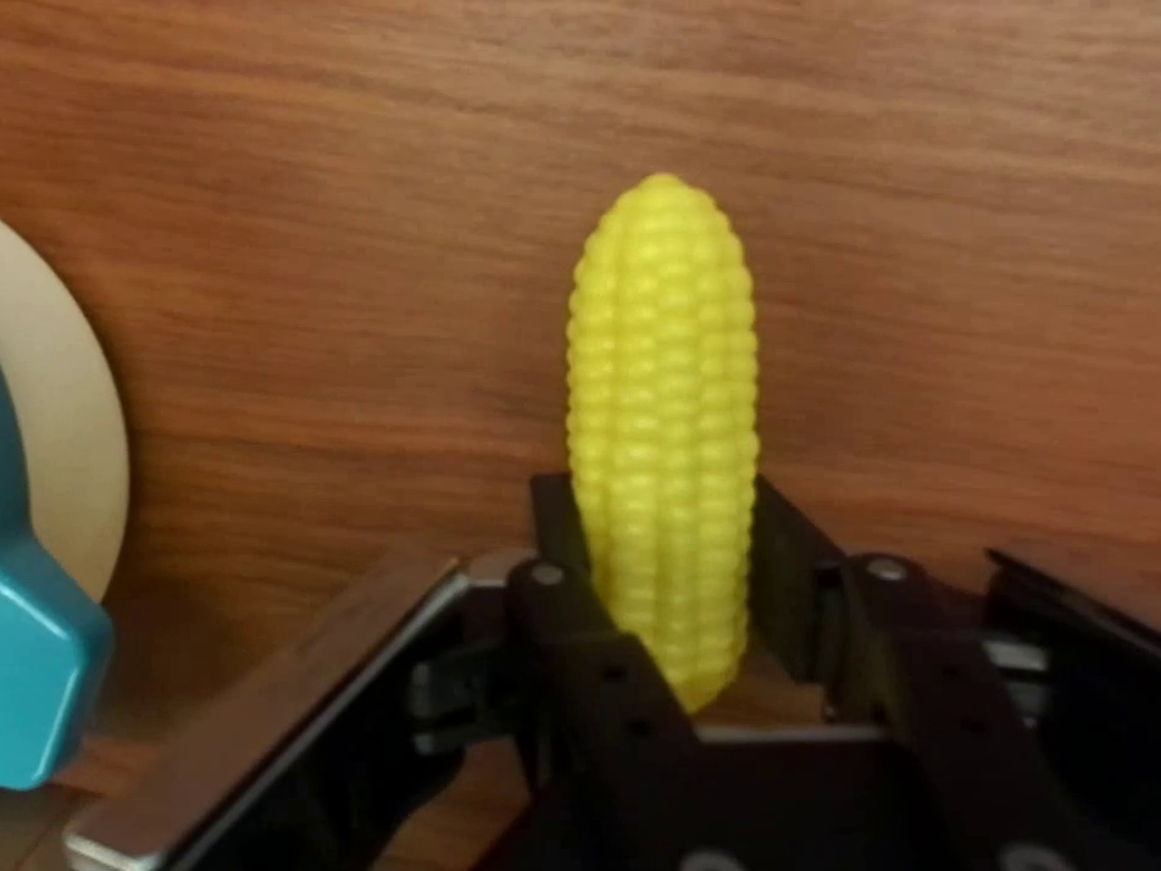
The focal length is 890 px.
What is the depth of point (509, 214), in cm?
17.9
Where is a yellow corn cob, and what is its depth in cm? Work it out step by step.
Position in the image: (662, 337)
Edge pixels: (569, 443), (756, 441)
Size in pixels = sqrt((756 - 569)**2 + (443 - 441)**2) = 187 px
Real size ~ 3.2 cm
Depth = focal length * real size / size in pixels = 890 * 3.2 / 187 = 15.2 cm
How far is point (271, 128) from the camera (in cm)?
18.2
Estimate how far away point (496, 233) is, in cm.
18.0
